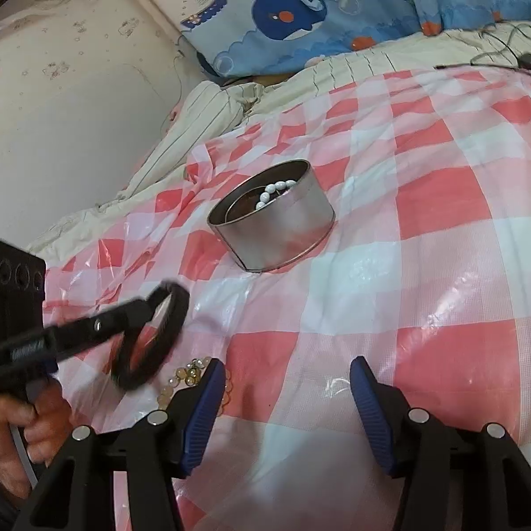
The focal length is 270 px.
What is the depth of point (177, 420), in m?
0.078
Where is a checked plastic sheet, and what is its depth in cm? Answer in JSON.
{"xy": [464, 221], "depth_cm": 12.2}
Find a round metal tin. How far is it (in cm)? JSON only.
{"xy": [273, 231], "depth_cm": 19.0}
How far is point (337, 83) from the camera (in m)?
0.535
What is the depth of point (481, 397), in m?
0.079
